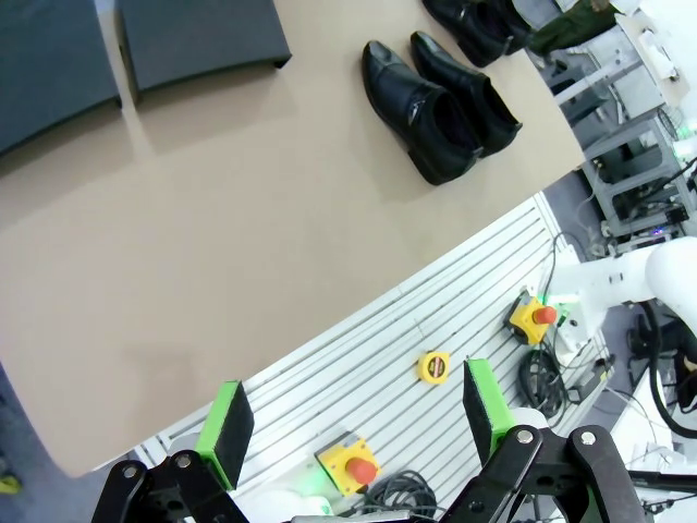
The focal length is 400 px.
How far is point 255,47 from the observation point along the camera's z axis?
462 millimetres

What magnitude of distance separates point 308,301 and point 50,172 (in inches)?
14.98

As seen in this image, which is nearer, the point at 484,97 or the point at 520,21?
the point at 484,97

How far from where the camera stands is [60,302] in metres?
0.377

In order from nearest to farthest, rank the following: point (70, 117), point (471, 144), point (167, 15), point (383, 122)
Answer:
1. point (70, 117)
2. point (167, 15)
3. point (471, 144)
4. point (383, 122)

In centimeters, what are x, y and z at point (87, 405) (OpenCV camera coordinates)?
(-30.0, 15.9, 36.9)

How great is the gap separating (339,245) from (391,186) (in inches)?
5.19

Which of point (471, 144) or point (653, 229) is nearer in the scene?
point (471, 144)

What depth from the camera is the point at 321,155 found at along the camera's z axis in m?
0.551

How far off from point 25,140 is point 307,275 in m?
0.398

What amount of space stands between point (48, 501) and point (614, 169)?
3563 millimetres

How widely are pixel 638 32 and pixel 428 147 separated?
222.7cm

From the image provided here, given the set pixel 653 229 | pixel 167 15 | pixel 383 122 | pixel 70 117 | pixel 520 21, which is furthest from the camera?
pixel 653 229

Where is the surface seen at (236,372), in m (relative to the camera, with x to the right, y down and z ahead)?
(-0.133, 0.124, 0.451)

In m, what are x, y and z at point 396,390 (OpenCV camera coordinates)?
(0.088, 0.220, 0.686)

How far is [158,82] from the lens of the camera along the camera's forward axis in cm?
40.7

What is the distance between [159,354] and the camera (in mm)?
418

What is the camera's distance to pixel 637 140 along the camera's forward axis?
2.238 m

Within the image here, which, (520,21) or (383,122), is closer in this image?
(383,122)

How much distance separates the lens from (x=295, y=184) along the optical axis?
0.526m

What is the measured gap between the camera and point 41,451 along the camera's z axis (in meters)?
0.975

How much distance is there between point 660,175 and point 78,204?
107.69 inches

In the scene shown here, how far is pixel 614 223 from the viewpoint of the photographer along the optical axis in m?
2.337
